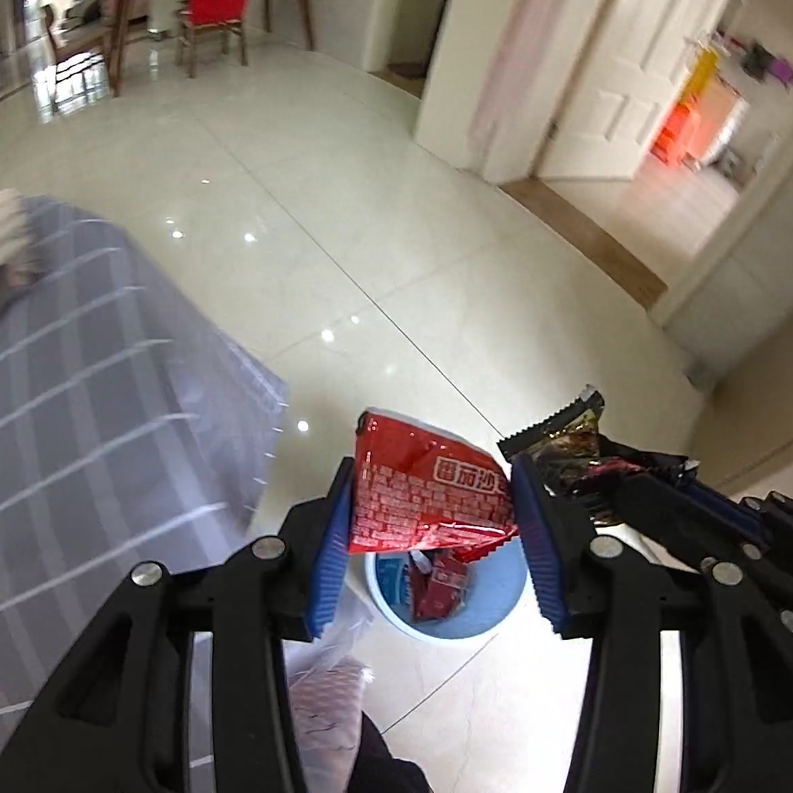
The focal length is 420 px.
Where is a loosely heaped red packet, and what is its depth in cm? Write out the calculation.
Location: (428, 489)
Edges: (431, 548), (440, 430)
Size in pixels = √((440 - 431)² + (548 - 430)²) = 118 px
Actual size ≈ 3.1 cm
Depth = focal length × actual size / size in pixels = 420 × 3.1 / 118 = 11.0 cm
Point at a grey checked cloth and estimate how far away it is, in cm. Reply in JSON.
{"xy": [98, 433], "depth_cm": 11.9}
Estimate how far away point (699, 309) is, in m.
1.231
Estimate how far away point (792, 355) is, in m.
0.795
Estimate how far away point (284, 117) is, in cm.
160.1
